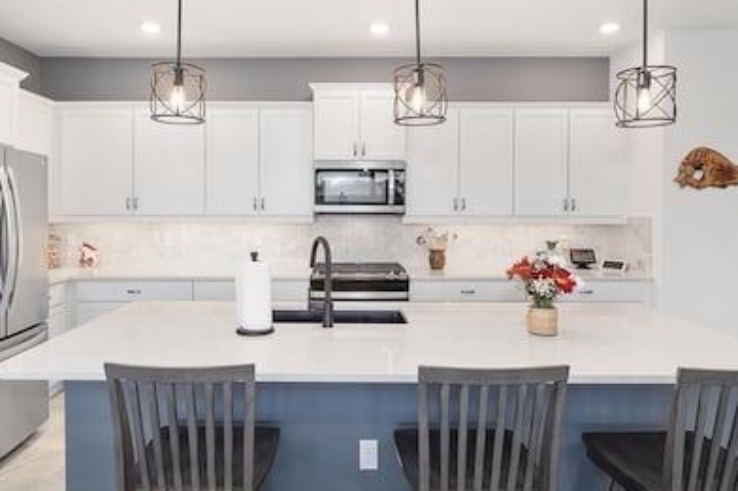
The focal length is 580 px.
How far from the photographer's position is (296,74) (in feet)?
16.3

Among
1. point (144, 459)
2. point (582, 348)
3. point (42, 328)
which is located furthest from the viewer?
point (42, 328)

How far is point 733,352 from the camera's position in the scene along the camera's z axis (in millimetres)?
2205

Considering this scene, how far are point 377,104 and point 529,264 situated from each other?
258cm

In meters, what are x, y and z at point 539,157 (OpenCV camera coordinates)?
(1.38, -0.73, 4.79)

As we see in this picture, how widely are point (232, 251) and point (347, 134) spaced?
4.79 ft

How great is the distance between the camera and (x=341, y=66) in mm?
4956

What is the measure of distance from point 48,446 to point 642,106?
3708 millimetres

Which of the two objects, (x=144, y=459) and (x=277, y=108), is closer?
(x=144, y=459)

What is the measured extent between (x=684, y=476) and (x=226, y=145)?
3.87 metres

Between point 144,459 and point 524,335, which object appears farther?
point 524,335

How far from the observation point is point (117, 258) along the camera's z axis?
5052mm

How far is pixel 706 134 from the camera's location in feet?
14.4

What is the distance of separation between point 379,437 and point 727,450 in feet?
3.81

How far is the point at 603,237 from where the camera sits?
513cm

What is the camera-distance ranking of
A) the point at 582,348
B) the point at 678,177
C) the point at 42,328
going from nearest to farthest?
the point at 582,348
the point at 42,328
the point at 678,177

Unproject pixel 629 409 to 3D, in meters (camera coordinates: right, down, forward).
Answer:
(1.02, 0.64, 2.38)

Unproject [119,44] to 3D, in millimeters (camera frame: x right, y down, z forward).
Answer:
(-2007, -1620, 4492)

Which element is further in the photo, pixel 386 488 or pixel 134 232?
pixel 134 232

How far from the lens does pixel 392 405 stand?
7.63ft

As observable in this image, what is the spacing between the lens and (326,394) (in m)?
2.31

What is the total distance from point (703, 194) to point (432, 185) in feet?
6.52

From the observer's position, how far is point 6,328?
3.18 metres
